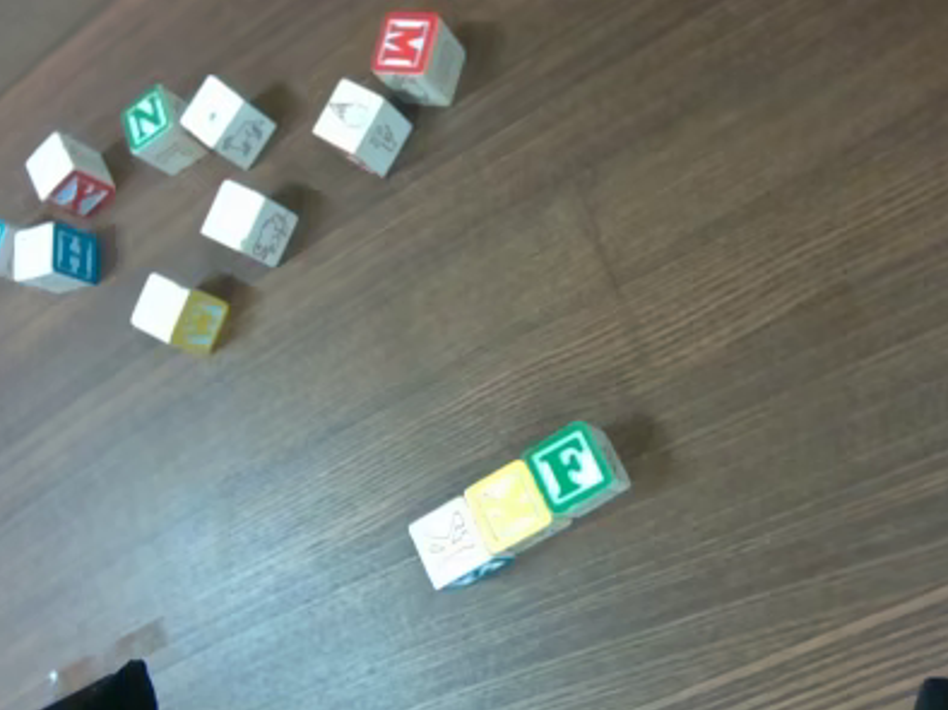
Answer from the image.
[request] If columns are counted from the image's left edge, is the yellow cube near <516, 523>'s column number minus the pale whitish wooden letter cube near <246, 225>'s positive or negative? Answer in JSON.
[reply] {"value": "positive"}
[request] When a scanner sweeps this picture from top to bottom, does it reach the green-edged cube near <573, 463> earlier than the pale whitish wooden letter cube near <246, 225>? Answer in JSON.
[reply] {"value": "no"}
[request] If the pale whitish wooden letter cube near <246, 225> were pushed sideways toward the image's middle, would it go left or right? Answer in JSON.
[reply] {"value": "right"}
